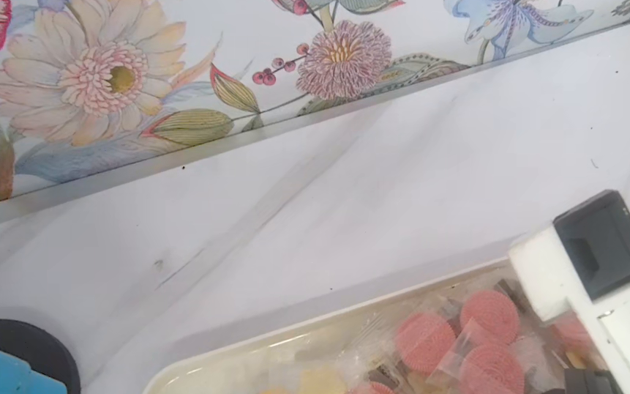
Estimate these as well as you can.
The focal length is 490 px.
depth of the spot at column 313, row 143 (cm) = 46
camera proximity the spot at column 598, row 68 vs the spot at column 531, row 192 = spot at column 531, row 192
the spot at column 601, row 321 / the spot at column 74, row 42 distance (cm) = 36
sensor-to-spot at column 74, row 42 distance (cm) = 38
